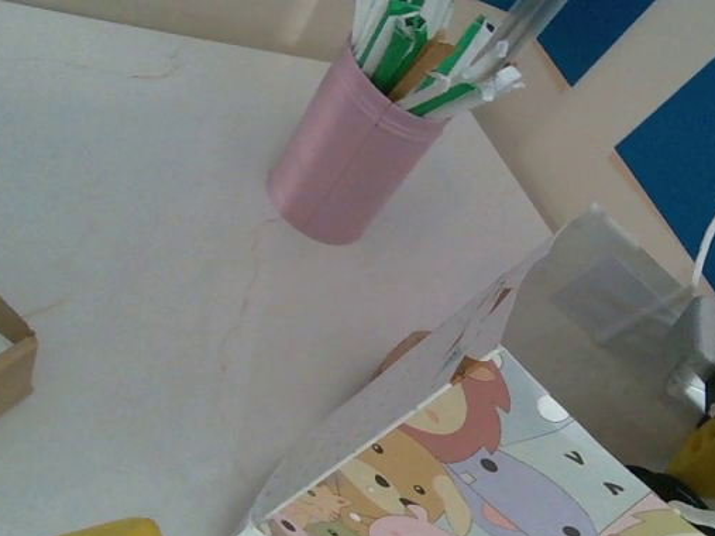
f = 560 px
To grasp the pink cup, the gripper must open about 0.096 m.
